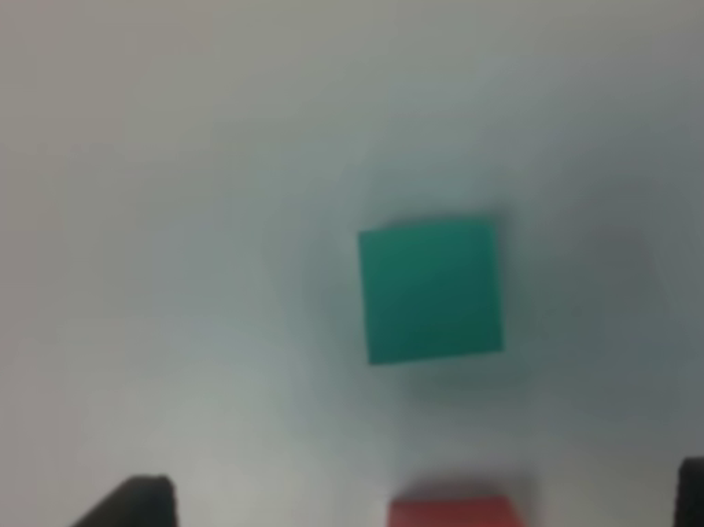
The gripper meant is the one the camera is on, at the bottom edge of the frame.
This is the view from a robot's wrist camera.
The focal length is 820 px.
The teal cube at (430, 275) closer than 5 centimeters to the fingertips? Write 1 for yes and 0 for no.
0
